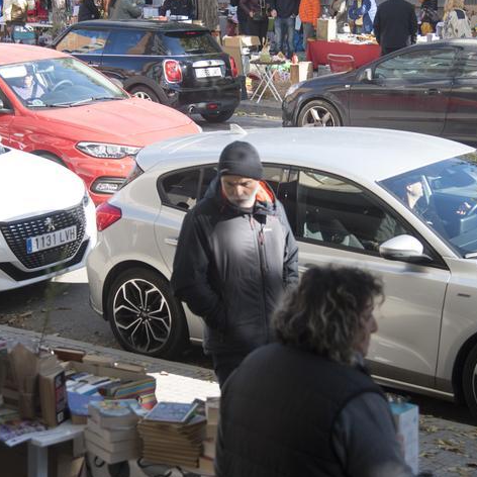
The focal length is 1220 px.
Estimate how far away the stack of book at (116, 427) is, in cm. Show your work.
Endpoints: (113, 399), (113, 464)
Real size: about 25.4 cm
Apparent size = 464 - 399 = 65 px
Depth = focal length * real size / apparent size = 1220 * 25.4 / 65 = 476.7 cm
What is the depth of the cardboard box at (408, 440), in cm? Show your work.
Endpoints: (396, 398), (417, 473)
Real size: about 26.3 cm
Apparent size = sqrt((417 - 396)^2 + (473 - 398)^2) = 78 px
Depth = focal length * real size / apparent size = 1220 * 26.3 / 78 = 411.4 cm
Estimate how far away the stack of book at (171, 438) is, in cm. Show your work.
Endpoints: (171, 401), (171, 466)
Real size: about 25.3 cm
Apparent size = 466 - 401 = 65 px
Depth = focal length * real size / apparent size = 1220 * 25.3 / 65 = 474.9 cm
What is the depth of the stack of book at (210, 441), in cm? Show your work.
Endpoints: (215, 396), (211, 474)
Real size: about 30.4 cm
Apparent size = sqrt((215 - 211)^2 + (474 - 396)^2) = 78 px
Depth = focal length * real size / apparent size = 1220 * 30.4 / 78 = 475.5 cm
